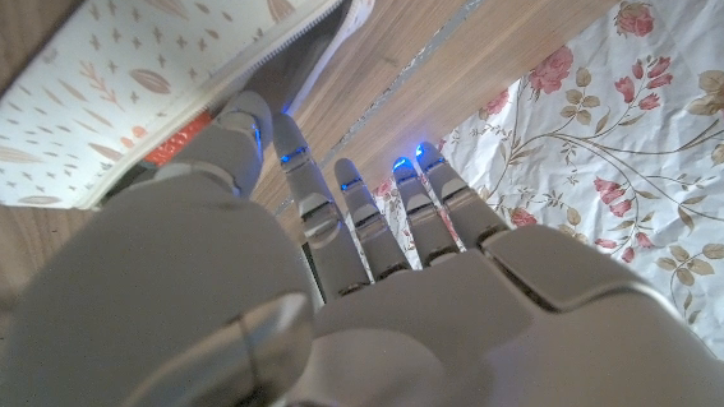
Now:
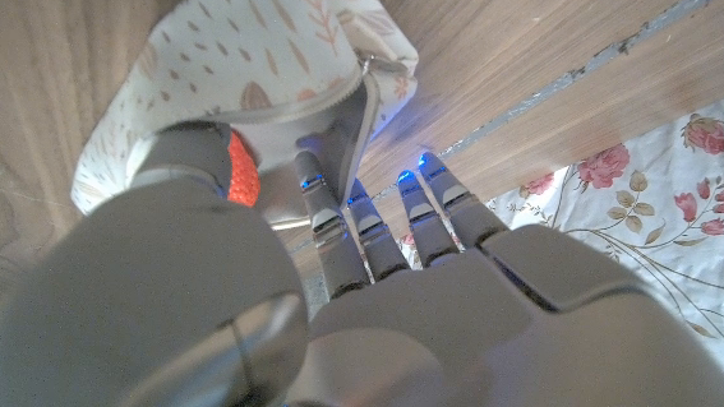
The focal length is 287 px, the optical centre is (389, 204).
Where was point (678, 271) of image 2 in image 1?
[625, 149]
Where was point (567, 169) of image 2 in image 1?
[519, 81]
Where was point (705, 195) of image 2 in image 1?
[639, 75]
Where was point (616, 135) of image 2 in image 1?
[557, 36]
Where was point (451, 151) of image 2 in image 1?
[414, 64]
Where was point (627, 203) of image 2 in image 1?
[576, 100]
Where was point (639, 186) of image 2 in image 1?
[584, 82]
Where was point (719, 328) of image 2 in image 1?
[661, 188]
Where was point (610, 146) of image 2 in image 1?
[555, 49]
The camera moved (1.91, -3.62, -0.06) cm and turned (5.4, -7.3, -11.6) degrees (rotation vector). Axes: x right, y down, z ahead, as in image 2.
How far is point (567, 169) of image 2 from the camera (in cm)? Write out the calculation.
Same point in image 1: (519, 81)
Lens distortion: small, but non-square pixels can throw off triangulation
Depth by eye ≈ 42.7 cm
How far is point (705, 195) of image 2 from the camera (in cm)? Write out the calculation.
Same point in image 1: (639, 75)
Lens distortion: small, but non-square pixels can throw off triangulation
Depth by eye ≈ 31.8 cm
